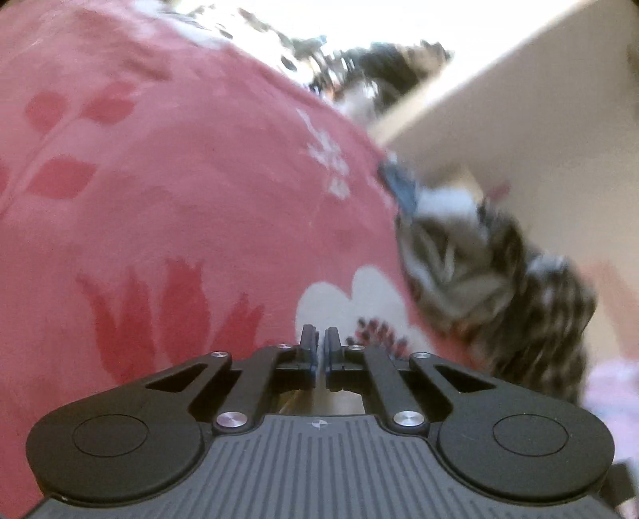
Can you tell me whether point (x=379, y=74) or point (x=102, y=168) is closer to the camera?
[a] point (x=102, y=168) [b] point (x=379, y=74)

[a] point (x=102, y=168)

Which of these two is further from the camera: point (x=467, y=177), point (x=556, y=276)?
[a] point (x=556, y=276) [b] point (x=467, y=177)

[b] point (x=467, y=177)

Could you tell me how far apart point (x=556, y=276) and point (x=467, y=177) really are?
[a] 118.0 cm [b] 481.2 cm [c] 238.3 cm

[a] 118.0 cm

